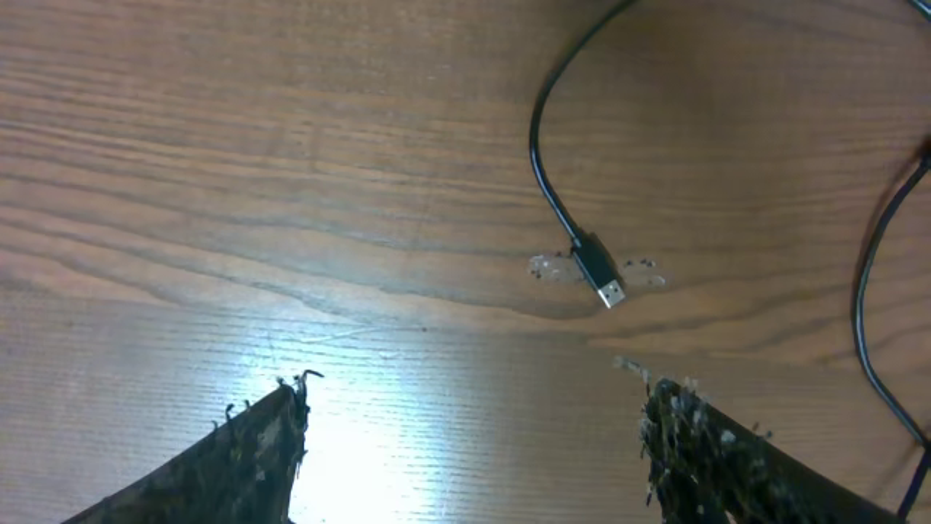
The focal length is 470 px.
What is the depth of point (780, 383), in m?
0.294
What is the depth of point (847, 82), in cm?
26.8
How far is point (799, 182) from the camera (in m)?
0.276
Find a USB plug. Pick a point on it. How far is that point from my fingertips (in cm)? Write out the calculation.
Where the fingertips would meet: at (459, 433), depth ≈ 9.5 cm
USB plug: at (589, 253), depth ≈ 27.1 cm
Ahead = object depth - fingertip depth = 27.1 - 9.5 = 17.6 cm
Right of the fingertips ≈ 7.4 cm
Down from the fingertips ≈ -3.8 cm
Total distance = √(ahead² + right² + down²) = √(17.6² + 7.4² + (-3.8)²) = 19.5 cm
